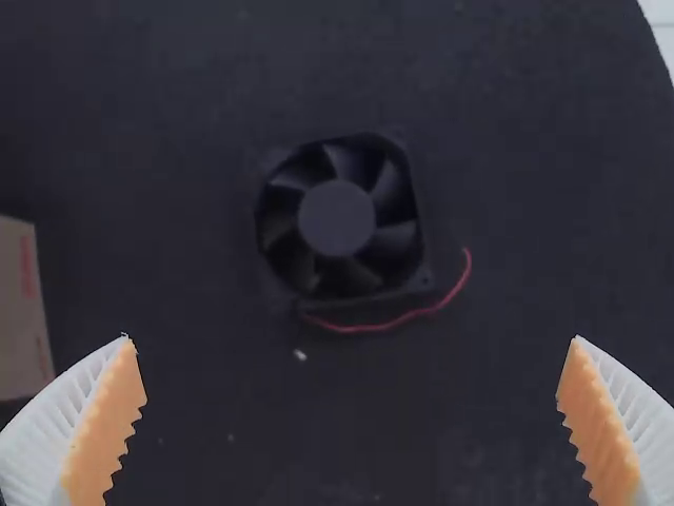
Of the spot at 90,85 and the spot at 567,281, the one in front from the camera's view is the spot at 567,281.
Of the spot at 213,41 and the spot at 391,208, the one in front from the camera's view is the spot at 391,208.
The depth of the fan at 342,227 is 12.4 inches.
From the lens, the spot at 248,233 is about 13.9 inches away.
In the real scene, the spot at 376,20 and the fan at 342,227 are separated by 6.0 inches, point to point.
